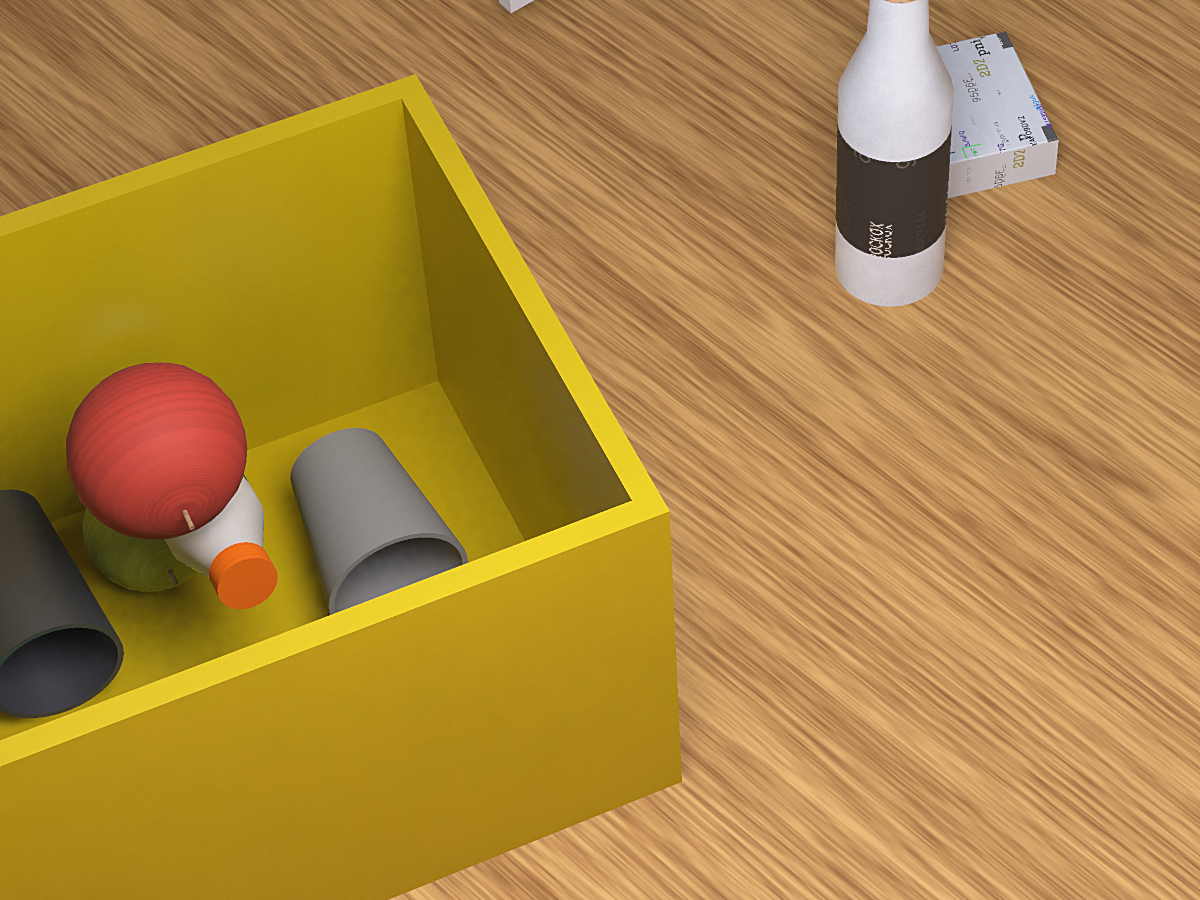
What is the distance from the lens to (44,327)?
1.621 m

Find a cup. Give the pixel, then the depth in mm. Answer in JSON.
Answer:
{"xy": [367, 520], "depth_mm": 1631}

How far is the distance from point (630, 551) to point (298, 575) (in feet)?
0.986

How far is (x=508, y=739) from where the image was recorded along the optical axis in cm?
152.3

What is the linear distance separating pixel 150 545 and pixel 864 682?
0.365 meters

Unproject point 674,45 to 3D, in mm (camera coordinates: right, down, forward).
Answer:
(44, -238, 1933)

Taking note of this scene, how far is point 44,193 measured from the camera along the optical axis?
1881 mm

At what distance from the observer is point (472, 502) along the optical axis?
172.6 centimetres

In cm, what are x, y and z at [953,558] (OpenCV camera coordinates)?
(18.2, 5.6, 169.3)

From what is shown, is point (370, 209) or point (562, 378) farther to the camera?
point (370, 209)

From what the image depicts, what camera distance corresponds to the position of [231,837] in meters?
1.487

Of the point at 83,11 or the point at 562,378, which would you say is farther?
the point at 83,11

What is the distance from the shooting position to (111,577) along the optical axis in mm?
1670

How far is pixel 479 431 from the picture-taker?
1720 mm

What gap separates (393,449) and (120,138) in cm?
29.2

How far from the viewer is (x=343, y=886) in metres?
1.557

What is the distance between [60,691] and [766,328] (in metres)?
0.431

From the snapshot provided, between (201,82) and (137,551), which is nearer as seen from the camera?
(137,551)
